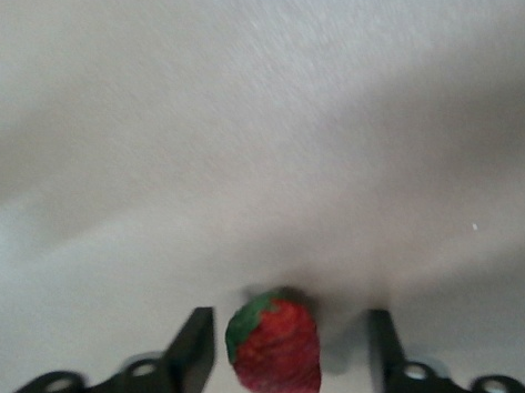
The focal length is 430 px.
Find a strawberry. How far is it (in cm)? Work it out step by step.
Position in the image: (271, 333)
Endpoints: (227, 348), (319, 344)
Apparent span = √((319 - 227)² + (348 - 344)²) = 92 px
True span ≈ 3.2 cm
Depth = focal length × true span / apparent span = 430 × 3.2 / 92 = 15.0 cm
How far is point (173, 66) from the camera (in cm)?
16.2
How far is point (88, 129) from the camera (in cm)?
18.1
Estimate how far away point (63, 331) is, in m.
0.216
